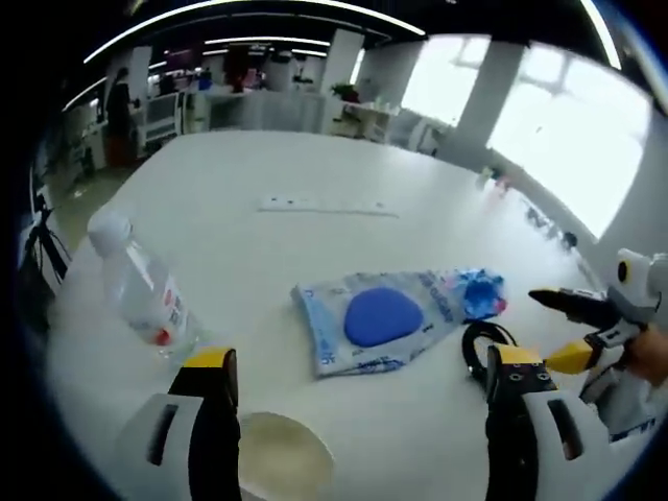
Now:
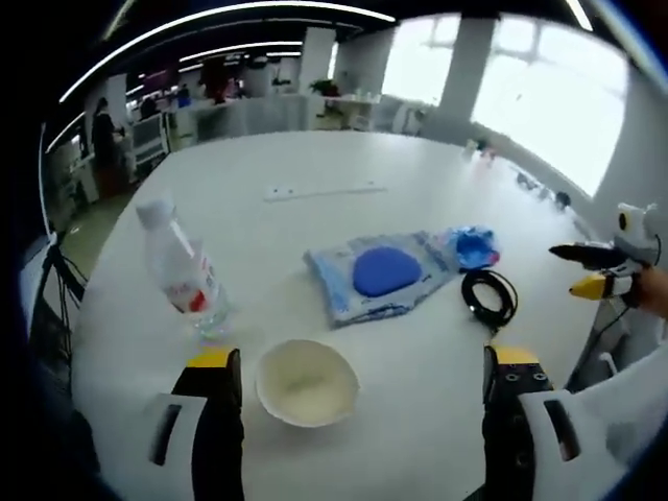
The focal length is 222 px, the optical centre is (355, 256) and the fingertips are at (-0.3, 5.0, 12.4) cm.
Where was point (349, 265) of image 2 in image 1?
[342, 306]
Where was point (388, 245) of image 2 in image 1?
[390, 286]
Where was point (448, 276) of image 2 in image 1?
[451, 327]
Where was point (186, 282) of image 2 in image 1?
[145, 320]
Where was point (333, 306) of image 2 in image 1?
[318, 355]
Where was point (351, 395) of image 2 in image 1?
[326, 476]
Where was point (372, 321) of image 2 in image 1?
[361, 376]
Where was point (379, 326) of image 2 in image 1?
[368, 381]
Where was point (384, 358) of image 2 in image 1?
[369, 419]
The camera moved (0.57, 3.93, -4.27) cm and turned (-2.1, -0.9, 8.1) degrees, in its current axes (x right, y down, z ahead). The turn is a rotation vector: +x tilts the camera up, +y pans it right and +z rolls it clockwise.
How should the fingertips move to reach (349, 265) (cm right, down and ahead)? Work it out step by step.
Same point in image 1: (342, 306)
Lens distortion: small
Without the rotation = (342, 306) rotated by (2.1, 0.9, -8.1) degrees = (352, 299)
Disparity in y = 299 - 265 = 34 px
Pixels from centre = 299 - 256 = 43 px
Depth = (focal length · move down - pixels from centre · move ahead) / disparity = (222 · 3.93 - 43 · (-4.27)) / 34 = (872.46 - (-183.61)) / 34 = 1056.07 / 34 = 31.1 cm
Right of the camera = (x - centre x) · depth / focal length = (349 - 355) · 31.1 / 222 = -0.8 cm
Down from the camera = (y - centre y) · depth / focal length = (265 - 256) · 31.1 / 222 = 1.3 cm
From the fingertips = (right, down, depth) - fingertips = (-0.8, 1.3, 31.1) - (-0.3, 5.0, 12.4) = (-0.5, -3.7, 18.7) cm
Between the fingers? no
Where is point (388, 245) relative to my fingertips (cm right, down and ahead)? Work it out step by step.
Same point in image 1: (390, 286)
Lens distortion: small
Without the rotation = (390, 286) rotated by (2.1, 0.9, -8.1) degrees = (397, 272)
Disparity in y = 272 - 245 = 27 px
Pixels from centre = 272 - 256 = 16 px
Depth = (focal length · move down - pixels from centre · move ahead) / disparity = (222 · 3.93 - 16 · (-4.27)) / 27 = (872.46 - (-68.32)) / 27 = 940.78 / 27 = 34.8 cm
Right of the camera = (x - centre x) · depth / focal length = (388 - 355) · 34.8 / 222 = 5.2 cm
Down from the camera = (y - centre y) · depth / focal length = (245 - 256) · 34.8 / 222 = -1.7 cm
From the fingertips = (right, down, depth) - fingertips = (5.2, -1.7, 34.8) - (-0.3, 5.0, 12.4) = (5.5, -6.7, 22.4) cm
Between the fingers? no
